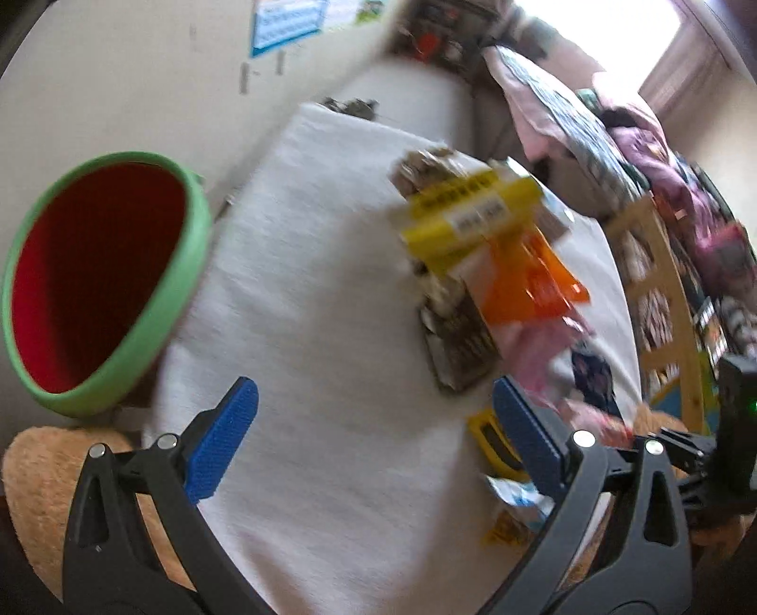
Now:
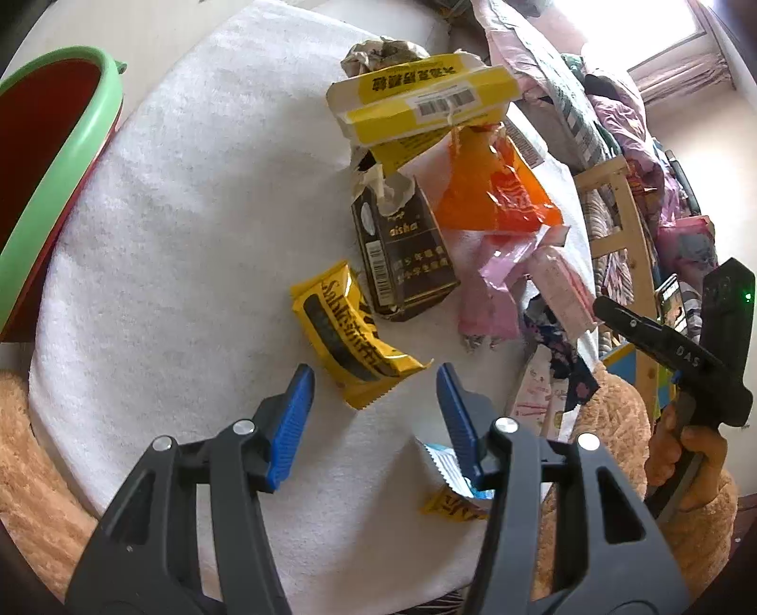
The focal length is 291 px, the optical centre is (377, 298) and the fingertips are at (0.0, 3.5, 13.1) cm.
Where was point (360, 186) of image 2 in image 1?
[419, 292]
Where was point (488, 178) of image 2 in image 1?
[524, 275]
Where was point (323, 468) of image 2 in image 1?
[399, 509]
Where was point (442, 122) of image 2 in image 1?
[479, 236]
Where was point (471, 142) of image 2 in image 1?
[507, 244]
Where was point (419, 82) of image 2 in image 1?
[458, 197]
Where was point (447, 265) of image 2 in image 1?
[494, 350]
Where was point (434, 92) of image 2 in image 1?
[471, 210]
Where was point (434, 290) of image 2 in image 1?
[483, 367]
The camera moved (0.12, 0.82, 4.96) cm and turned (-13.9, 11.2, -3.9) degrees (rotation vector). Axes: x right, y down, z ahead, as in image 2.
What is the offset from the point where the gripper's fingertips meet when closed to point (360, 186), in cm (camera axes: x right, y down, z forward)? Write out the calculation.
In image 1: (419, 292)
Lens distortion: too large to triangulate
Estimated depth ≈ 15.8 cm
Right of the camera ≈ -1.0 cm
Down from the camera ≈ -6.4 cm
From the fingertips = (right, down, depth) - fingertips = (-1.0, -6.4, 15.8) - (0.0, 3.5, 13.1) = (-1.0, -9.9, 2.7) cm
Between the fingers? no
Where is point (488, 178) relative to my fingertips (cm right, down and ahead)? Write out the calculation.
In image 1: (524, 275)
Lens distortion: too large to triangulate
Estimated depth ≈ 16.9 cm
Right of the camera ≈ 7.3 cm
Down from the camera ≈ -7.8 cm
From the fingertips = (right, down, depth) - fingertips = (7.3, -7.8, 16.9) - (0.0, 3.5, 13.1) = (7.3, -11.3, 3.8) cm
Between the fingers? no
